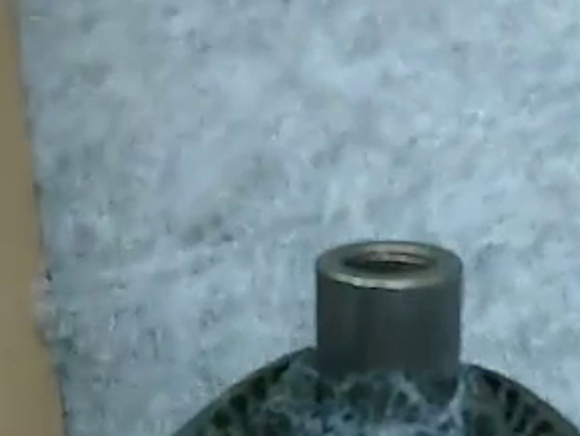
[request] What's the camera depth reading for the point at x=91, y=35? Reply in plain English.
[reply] The point at x=91, y=35 sits 8.7 inches from the camera.
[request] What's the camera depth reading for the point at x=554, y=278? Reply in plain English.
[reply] The point at x=554, y=278 sits 6.5 inches from the camera.
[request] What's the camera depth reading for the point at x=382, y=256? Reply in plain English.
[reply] The point at x=382, y=256 sits 4.3 inches from the camera.
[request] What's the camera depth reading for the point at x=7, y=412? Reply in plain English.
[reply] The point at x=7, y=412 sits 7.2 inches from the camera.
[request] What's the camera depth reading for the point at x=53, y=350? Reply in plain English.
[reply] The point at x=53, y=350 sits 8.1 inches from the camera.
